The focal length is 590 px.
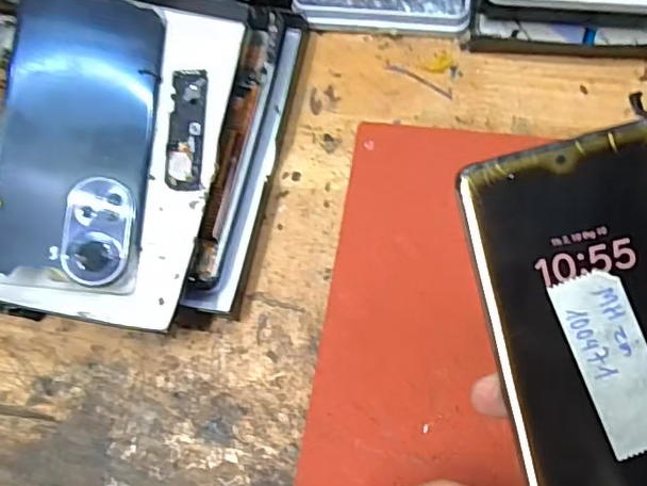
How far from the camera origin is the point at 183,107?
33.0 centimetres

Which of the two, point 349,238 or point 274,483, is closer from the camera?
point 274,483

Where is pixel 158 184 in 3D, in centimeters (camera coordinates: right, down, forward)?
(-8.4, -2.7, 31.8)

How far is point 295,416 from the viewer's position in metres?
0.291

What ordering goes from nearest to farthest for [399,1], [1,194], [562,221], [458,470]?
[562,221] → [458,470] → [1,194] → [399,1]

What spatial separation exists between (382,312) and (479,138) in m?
0.110

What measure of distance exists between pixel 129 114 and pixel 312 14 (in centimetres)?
11.5

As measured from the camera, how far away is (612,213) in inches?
8.00

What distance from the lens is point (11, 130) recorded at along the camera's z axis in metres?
0.304

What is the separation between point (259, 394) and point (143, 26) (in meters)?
0.203

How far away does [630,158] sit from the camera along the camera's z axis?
20.4cm

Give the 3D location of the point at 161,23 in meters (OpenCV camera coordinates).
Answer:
(-0.085, -0.113, 0.341)

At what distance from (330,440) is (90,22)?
0.245 meters

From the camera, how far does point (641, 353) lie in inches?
7.72

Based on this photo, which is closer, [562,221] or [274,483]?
[562,221]

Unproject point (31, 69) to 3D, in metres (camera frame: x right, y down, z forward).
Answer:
(-0.141, -0.081, 0.312)

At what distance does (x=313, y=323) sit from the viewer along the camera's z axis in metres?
0.307

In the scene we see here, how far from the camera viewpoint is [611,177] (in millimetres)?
204

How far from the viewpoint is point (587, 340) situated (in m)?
0.200

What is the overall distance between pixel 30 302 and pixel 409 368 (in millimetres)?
189

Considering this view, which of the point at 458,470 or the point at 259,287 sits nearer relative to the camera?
the point at 458,470

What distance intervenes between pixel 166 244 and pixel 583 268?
0.658ft

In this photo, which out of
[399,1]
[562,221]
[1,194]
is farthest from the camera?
[399,1]
